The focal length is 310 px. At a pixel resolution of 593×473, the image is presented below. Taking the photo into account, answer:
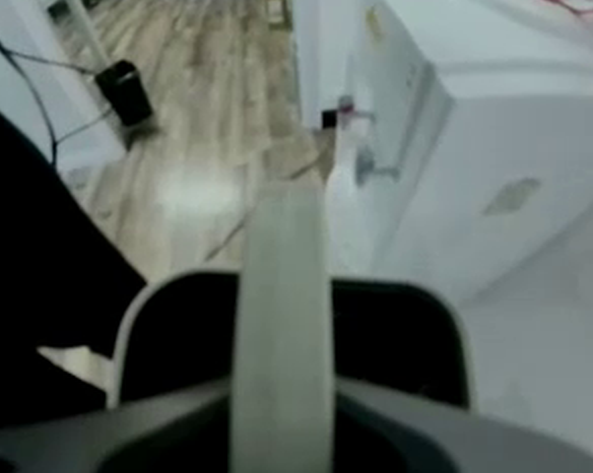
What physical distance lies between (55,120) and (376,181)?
4.640ft

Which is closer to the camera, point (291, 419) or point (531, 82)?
point (291, 419)

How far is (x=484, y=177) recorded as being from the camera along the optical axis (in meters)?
0.233

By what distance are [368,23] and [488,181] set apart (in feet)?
0.608

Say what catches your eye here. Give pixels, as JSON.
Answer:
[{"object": "white handle band", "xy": [287, 321]}]

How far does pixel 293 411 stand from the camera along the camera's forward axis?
0.073m

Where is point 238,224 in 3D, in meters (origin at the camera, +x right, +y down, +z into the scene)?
(-0.208, -0.044, 1.087)

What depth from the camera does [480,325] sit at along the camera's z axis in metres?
0.602

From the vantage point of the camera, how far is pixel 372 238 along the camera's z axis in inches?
15.83

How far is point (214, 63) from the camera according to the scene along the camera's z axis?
5.531ft

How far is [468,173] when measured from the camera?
0.226 m

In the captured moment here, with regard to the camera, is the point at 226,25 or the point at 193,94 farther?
the point at 226,25

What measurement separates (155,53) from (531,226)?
237.1cm

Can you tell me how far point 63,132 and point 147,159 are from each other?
40.9 centimetres

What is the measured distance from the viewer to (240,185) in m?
1.175

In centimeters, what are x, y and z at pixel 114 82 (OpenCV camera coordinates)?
(-86.0, -73.7, 122.2)

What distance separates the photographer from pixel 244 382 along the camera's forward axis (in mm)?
76
